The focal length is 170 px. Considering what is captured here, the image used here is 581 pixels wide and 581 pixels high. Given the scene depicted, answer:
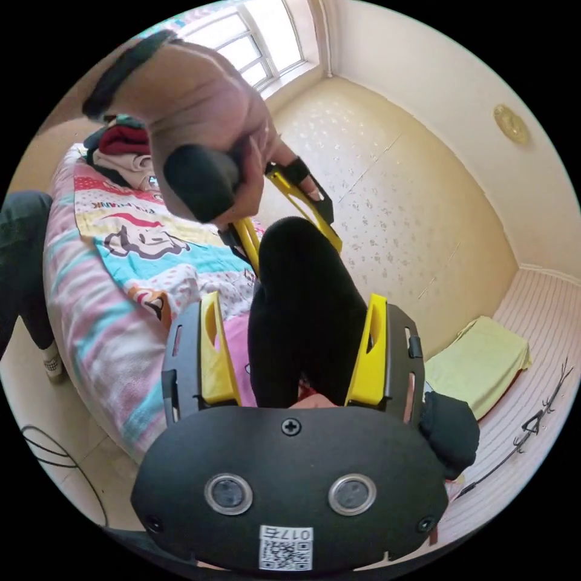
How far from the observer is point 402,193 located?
1296 millimetres

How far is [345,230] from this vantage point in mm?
1596

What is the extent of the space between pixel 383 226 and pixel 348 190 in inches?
19.98

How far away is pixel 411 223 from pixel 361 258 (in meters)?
0.657

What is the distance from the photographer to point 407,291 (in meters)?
1.524

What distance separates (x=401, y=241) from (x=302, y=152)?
143.5cm

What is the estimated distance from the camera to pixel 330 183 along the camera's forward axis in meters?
1.509

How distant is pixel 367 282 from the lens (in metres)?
1.655

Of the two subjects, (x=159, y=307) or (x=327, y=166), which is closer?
(x=159, y=307)

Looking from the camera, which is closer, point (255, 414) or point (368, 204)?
point (255, 414)

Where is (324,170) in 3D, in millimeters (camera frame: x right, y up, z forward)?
(352, 1339, 1487)

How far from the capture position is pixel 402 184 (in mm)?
1268

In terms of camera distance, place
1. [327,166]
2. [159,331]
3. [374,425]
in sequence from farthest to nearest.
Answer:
1. [327,166]
2. [159,331]
3. [374,425]

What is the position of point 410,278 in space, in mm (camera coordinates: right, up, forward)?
(1223, 192, 1482)

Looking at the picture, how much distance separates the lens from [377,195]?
141.2 centimetres

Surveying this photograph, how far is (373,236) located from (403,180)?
0.698m

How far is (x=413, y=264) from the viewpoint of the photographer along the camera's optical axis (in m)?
1.437

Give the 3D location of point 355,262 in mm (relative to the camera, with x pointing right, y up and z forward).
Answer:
(657, 347, 1646)

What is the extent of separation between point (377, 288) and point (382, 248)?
0.413 m

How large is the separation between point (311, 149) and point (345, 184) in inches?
22.71

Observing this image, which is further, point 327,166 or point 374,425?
point 327,166

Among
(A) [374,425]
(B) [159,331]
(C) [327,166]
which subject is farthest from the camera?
(C) [327,166]

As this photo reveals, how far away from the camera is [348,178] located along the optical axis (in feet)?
4.770
